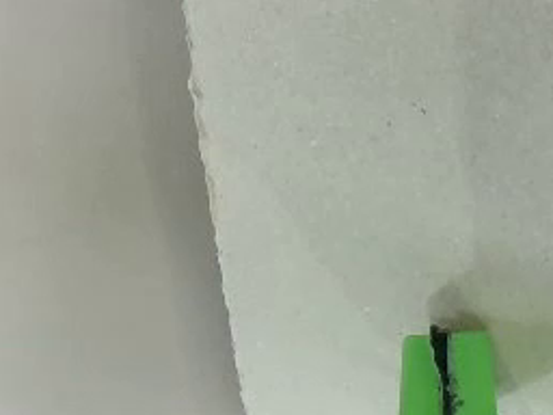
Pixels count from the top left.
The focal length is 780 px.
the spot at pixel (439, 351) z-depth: 14 cm
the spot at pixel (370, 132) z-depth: 12 cm
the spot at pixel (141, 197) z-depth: 25 cm
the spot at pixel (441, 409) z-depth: 12 cm
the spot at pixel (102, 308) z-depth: 28 cm
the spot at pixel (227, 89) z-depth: 12 cm
